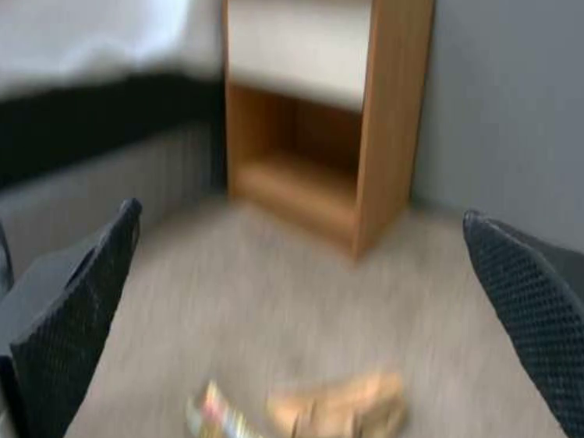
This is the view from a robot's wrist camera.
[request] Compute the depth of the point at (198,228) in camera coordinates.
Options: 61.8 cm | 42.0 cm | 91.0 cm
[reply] 91.0 cm
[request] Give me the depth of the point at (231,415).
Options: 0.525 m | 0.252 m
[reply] 0.525 m
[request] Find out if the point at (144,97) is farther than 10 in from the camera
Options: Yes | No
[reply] Yes
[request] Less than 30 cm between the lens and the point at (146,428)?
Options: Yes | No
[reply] No
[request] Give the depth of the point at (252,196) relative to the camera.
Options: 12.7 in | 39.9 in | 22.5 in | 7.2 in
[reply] 39.9 in
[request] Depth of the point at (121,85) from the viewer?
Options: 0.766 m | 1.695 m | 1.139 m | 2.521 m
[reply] 0.766 m
